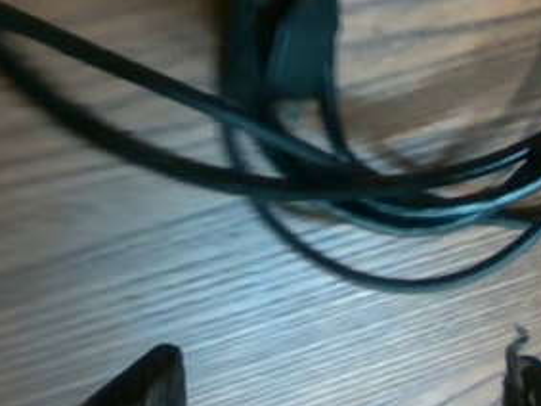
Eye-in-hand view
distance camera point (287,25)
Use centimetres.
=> around 14.5 centimetres
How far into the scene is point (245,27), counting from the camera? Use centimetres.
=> around 14.5 centimetres
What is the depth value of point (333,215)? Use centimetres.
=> around 17.4 centimetres
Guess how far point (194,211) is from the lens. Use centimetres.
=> around 17.0 centimetres
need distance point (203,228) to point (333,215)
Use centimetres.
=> around 3.6 centimetres
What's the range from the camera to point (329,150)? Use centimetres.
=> around 16.5 centimetres
